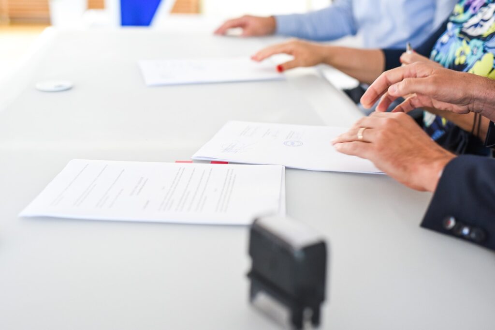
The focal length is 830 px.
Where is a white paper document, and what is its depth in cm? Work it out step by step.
Location: (162, 193)
Endpoints: (20, 215), (283, 191)
Span in the image = sqrt((283 - 20)^2 + (215 - 191)^2) = 264 px
Physical span ≈ 29.0 cm
Distance = focal length * physical span / span in the image = 830 * 29.0 / 264 = 91.2 cm
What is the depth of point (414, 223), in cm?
88.2
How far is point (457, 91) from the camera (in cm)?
102.9
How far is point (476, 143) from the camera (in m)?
1.247
